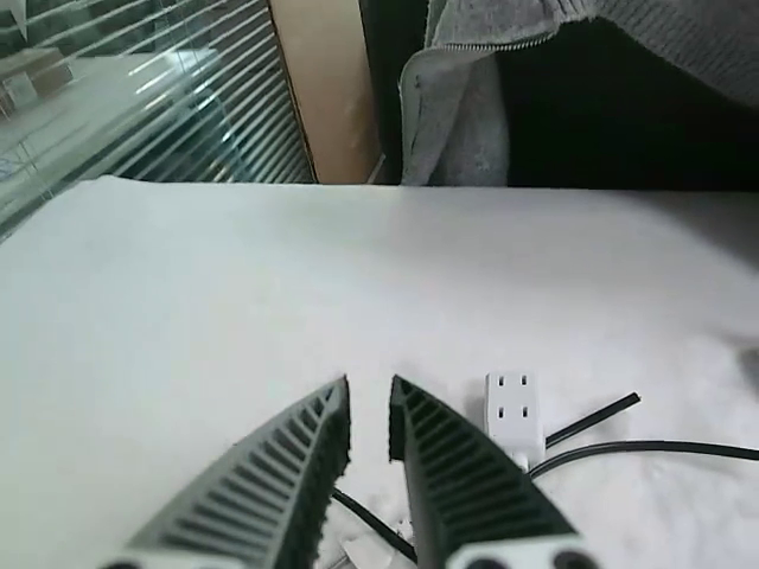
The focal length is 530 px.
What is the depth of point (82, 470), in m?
0.311
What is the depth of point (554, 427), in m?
0.292
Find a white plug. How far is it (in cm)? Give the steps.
Position in the image: (512, 411)
Endpoints: (485, 424), (540, 416)
Span in the image = √((540 - 485)² + (424 - 416)²) = 56 px
Physical span ≈ 2.8 cm
Distance = focal length × physical span / span in the image = 530 × 2.8 / 56 = 26.5 cm
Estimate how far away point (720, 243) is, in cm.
39.3
